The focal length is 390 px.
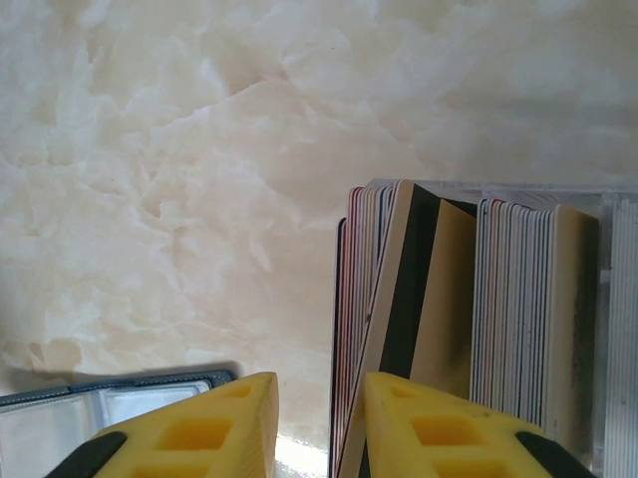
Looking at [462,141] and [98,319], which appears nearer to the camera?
[462,141]

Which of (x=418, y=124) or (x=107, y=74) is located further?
(x=107, y=74)

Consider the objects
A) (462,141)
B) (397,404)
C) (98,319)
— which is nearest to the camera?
(397,404)

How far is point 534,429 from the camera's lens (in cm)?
6.4

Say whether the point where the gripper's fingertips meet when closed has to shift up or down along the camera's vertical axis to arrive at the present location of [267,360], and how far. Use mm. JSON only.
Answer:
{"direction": "down", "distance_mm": 22}

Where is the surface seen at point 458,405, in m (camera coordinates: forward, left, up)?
(0.072, -0.026, -0.030)

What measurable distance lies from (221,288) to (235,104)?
3.68 inches

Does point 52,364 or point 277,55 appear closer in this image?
point 277,55

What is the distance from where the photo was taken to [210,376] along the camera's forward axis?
0.638 feet

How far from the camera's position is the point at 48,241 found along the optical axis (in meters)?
0.231

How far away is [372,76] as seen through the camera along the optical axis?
0.179m

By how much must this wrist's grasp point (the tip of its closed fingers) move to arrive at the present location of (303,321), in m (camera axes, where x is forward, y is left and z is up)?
(0.093, 0.008, -0.002)

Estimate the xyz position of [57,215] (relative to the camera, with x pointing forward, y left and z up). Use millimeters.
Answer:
(229, 155, 16)

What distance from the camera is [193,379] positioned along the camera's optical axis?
19.6 centimetres

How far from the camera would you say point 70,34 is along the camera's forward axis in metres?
0.229

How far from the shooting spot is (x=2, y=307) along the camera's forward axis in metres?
0.240

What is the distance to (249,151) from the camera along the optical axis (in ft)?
0.641

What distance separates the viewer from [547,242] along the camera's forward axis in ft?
0.315

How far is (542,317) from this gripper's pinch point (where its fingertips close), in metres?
0.058

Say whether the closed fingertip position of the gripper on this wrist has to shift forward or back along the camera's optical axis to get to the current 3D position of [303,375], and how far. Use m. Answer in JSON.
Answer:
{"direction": "forward", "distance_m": 0.093}

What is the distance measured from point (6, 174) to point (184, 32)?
0.145 metres

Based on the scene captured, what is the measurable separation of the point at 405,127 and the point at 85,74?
18.7 cm

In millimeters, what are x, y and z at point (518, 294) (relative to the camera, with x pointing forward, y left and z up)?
(99, -51, -13)

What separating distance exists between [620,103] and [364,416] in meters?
0.157

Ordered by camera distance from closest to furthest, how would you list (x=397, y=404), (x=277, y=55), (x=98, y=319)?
(x=397, y=404) → (x=277, y=55) → (x=98, y=319)

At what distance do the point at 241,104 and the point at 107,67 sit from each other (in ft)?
0.296

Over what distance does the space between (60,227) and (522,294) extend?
243mm
